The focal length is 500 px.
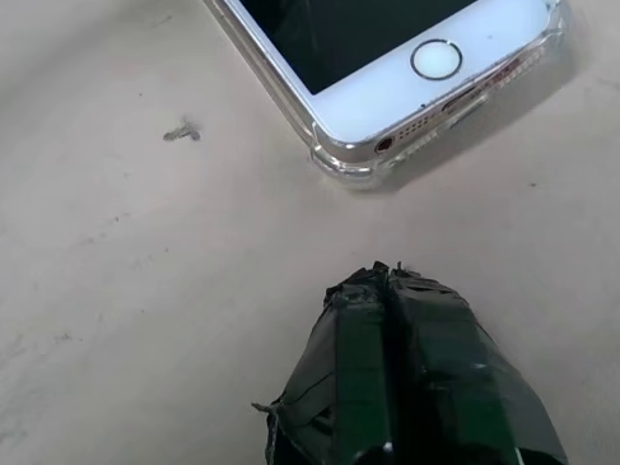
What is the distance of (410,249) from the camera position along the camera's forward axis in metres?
0.097

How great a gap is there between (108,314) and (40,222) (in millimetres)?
26

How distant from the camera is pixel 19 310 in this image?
102 millimetres

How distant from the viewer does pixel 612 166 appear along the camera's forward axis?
0.098m

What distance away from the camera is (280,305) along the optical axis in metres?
0.095

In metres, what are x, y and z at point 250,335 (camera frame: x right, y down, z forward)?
(-0.011, 0.019, 0.093)

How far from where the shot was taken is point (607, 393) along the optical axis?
0.267 ft

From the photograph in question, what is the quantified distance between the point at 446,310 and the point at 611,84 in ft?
0.216

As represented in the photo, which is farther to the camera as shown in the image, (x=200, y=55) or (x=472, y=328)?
(x=200, y=55)

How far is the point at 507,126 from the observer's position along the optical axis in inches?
4.08

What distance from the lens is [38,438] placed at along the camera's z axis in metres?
0.092

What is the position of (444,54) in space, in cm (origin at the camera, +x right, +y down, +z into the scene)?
(2.6, -3.5, 9.8)

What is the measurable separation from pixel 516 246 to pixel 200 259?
0.201ft

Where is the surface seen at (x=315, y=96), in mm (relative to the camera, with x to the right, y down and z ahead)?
(1, -26, 98)

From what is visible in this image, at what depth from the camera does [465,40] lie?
99 millimetres

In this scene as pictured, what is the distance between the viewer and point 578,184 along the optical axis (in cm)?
9.7

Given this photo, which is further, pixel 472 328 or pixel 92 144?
pixel 92 144

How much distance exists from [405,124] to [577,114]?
0.127 ft

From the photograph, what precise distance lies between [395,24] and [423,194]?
0.035 metres

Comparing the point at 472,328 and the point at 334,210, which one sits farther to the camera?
the point at 334,210

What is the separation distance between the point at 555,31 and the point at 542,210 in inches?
1.41
